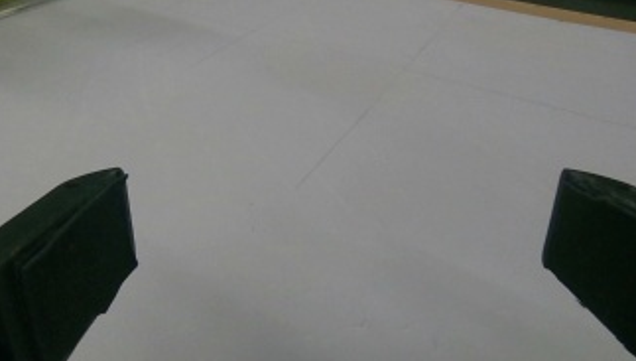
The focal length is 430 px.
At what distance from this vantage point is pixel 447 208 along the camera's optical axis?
18.5 centimetres

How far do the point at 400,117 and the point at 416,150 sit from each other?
29mm

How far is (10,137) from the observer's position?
8.23 inches

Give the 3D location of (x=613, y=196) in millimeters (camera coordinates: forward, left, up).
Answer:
(77, -52, -3)

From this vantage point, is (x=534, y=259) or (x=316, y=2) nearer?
(x=534, y=259)

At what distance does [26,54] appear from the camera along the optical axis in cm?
27.8

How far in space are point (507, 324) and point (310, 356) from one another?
0.067m

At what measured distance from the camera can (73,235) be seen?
2.64 inches

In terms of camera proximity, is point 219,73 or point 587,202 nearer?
point 587,202

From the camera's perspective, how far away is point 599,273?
80mm

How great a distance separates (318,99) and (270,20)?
0.123m

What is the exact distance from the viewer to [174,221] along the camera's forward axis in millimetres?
172

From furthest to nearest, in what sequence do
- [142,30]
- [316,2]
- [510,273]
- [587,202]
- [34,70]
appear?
[316,2]
[142,30]
[34,70]
[510,273]
[587,202]

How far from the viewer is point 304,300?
148 millimetres

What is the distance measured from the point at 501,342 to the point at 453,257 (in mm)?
34

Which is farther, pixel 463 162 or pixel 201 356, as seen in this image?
pixel 463 162

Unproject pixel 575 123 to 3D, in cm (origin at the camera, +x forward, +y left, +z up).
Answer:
(23.8, -14.1, 3.1)

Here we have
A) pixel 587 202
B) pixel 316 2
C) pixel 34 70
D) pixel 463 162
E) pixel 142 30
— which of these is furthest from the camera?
pixel 316 2

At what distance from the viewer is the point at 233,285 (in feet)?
0.496

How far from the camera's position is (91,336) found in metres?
0.134

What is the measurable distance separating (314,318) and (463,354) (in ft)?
0.158

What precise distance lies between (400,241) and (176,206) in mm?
93

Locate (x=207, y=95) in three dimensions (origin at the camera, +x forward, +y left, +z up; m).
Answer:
(0.246, 0.064, 0.049)
